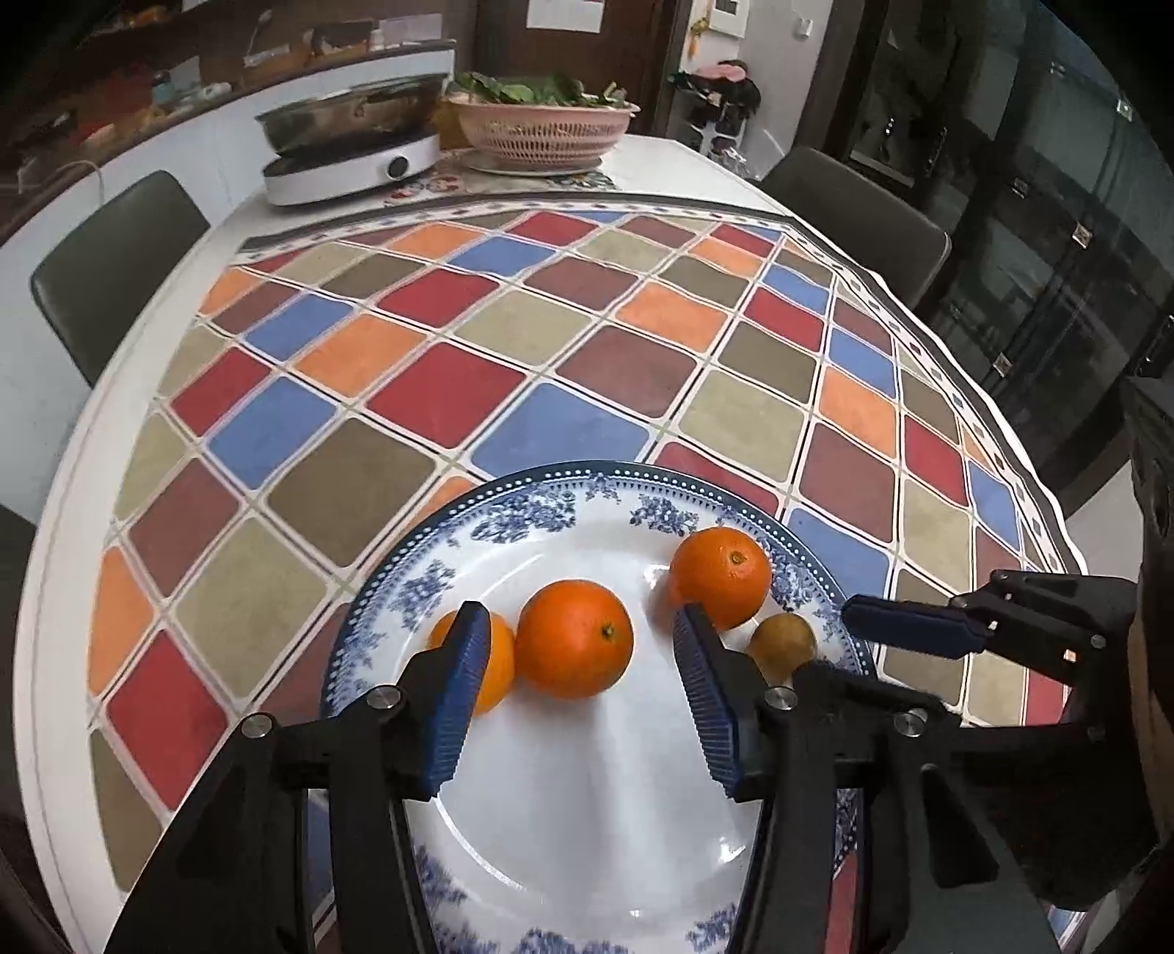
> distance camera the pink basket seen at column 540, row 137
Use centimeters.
38.9 cm.
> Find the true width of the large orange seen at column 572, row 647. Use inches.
1.5 in.
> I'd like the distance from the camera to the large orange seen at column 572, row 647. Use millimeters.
135 mm.
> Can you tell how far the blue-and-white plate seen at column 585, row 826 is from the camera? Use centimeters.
12.7 cm.
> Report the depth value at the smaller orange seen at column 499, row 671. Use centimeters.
13.6 cm.
